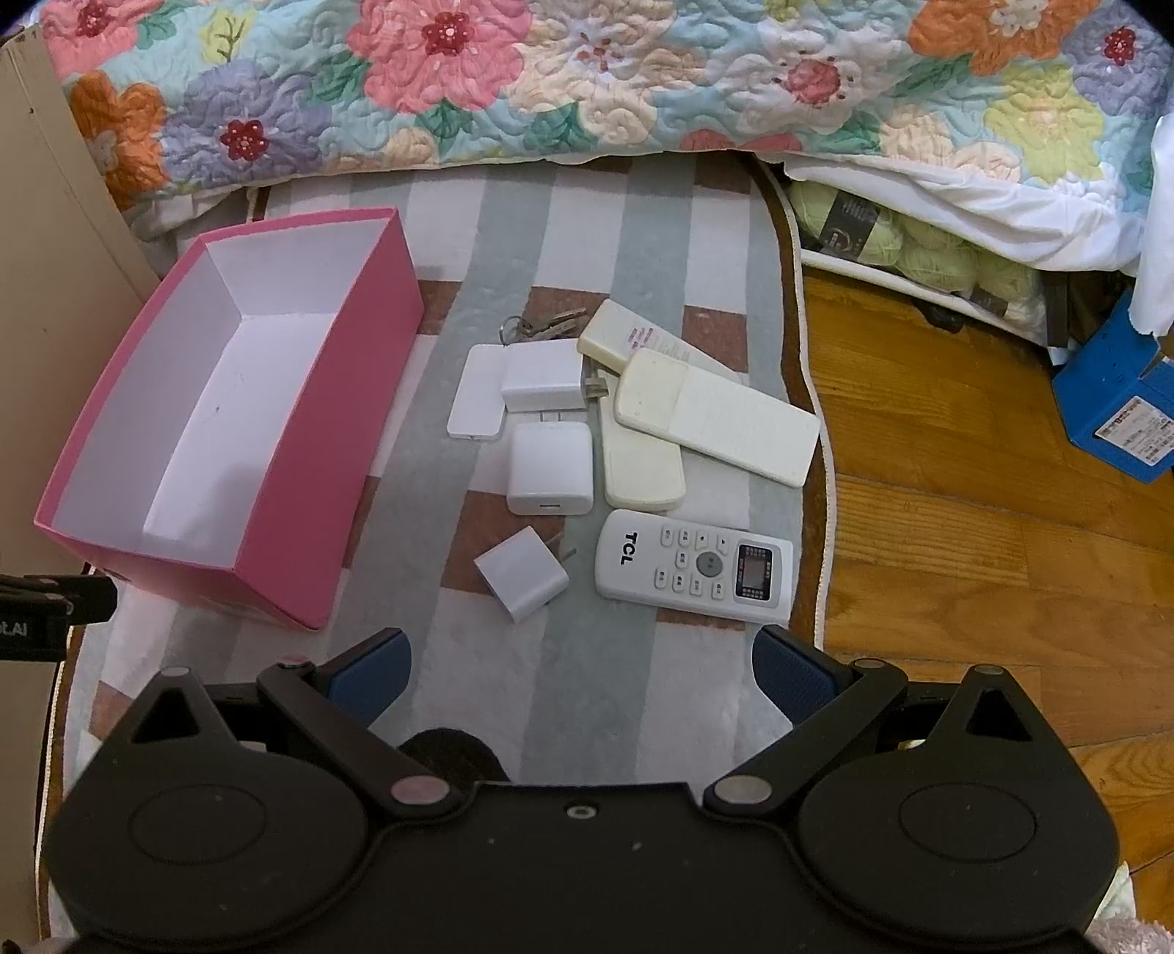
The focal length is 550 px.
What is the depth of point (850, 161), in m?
0.350
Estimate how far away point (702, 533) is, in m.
0.335
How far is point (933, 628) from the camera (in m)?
0.328
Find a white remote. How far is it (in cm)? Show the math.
Location: (658, 561)
Edge pixels: (596, 550), (790, 583)
Size in pixels = sqrt((790 - 596)^2 + (583 - 550)^2) = 197 px
Real size ≈ 12.3 cm
Depth = focal length * real size / size in pixels = 550 * 12.3 / 197 = 34.3 cm
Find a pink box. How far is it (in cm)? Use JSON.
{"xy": [210, 472], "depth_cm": 36.3}
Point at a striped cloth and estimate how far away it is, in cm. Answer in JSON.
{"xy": [596, 690], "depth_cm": 30.7}
